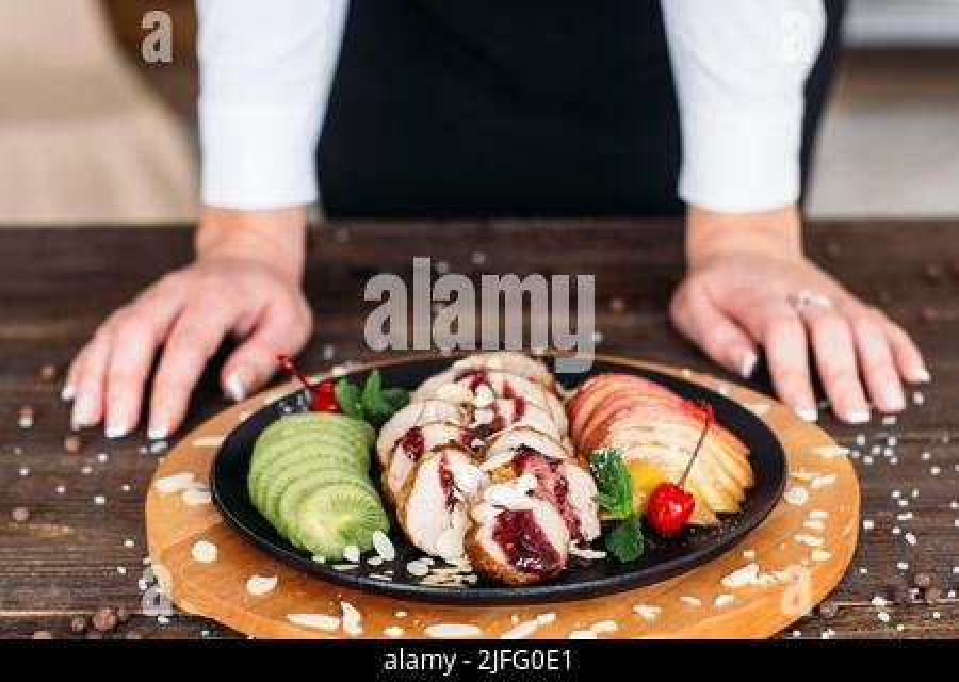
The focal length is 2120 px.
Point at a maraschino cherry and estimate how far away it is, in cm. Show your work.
Location: (676, 495)
Edge pixels: (661, 531), (708, 403)
Span in pixels = sqrt((708 - 661)**2 + (531 - 403)**2) = 136 px
Real span ~ 6.6 cm
Distance from the camera = focal length * real span / span in pixels = 2120 * 6.6 / 136 = 102.9 cm
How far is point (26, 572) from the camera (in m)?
1.077
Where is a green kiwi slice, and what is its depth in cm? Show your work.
Location: (337, 521)
Edge pixels: (290, 533), (382, 508)
Span in pixels = sqrt((382 - 290)**2 + (533 - 508)**2) = 95 px
Real span ~ 4.6 cm
Distance from the camera = focal length * real span / span in pixels = 2120 * 4.6 / 95 = 102.7 cm
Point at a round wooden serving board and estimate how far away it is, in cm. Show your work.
Location: (678, 602)
Edge pixels: (154, 563), (851, 550)
Span in pixels = sqrt((851 - 154)**2 + (563 - 550)**2) = 697 px
Real span ~ 34.0 cm
Distance from the camera = focal length * real span / span in pixels = 2120 * 34.0 / 697 = 103.4 cm
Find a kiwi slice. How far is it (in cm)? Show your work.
Location: (307, 444)
Edge pixels: (254, 452), (367, 448)
Span in pixels = sqrt((367 - 254)**2 + (452 - 448)**2) = 113 px
Real span ~ 5.8 cm
Distance from the camera = focal length * real span / span in pixels = 2120 * 5.8 / 113 = 108.8 cm
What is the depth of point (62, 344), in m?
1.392
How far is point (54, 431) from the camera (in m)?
1.251
